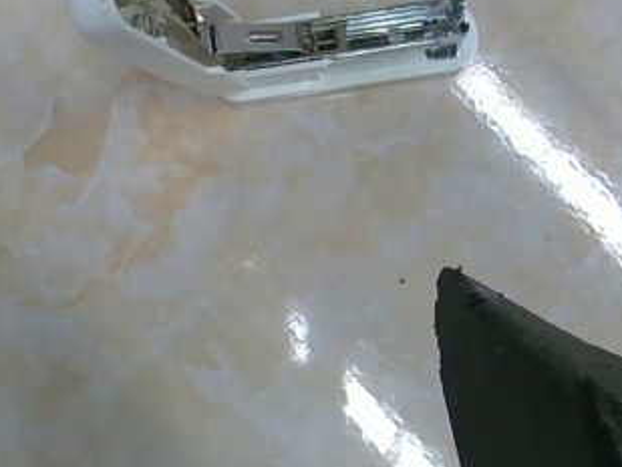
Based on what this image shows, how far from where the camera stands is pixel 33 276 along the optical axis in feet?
1.00

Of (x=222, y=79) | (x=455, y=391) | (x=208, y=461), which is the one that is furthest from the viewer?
(x=208, y=461)

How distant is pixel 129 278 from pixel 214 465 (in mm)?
79

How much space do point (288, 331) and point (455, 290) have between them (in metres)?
0.17

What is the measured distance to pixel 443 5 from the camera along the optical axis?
1.017 feet

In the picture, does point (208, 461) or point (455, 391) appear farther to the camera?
point (208, 461)

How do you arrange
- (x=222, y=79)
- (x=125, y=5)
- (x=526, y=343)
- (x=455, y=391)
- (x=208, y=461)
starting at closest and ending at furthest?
(x=526, y=343)
(x=455, y=391)
(x=125, y=5)
(x=222, y=79)
(x=208, y=461)

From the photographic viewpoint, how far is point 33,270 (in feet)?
1.00

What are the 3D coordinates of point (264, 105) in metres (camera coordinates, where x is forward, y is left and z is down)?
(0.319, 0.019, -0.052)

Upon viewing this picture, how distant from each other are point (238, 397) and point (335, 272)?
6.2cm

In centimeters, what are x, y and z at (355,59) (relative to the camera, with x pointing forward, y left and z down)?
(30.7, -1.6, -6.7)

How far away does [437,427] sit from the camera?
314 millimetres

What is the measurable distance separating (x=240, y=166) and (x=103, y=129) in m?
0.06

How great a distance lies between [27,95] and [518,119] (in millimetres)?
200

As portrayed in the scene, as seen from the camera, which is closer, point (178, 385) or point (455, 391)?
point (455, 391)

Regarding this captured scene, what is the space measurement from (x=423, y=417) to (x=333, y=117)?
4.80 inches

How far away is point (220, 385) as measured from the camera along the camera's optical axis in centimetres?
30.8

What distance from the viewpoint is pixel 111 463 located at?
30.2 centimetres

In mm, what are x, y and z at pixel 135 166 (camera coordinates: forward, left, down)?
(312, 71, -27)

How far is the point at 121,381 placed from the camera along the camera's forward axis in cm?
30.5

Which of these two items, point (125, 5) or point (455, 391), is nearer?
point (455, 391)

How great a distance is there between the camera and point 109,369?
1.001ft

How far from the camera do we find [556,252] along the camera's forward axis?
0.32 m
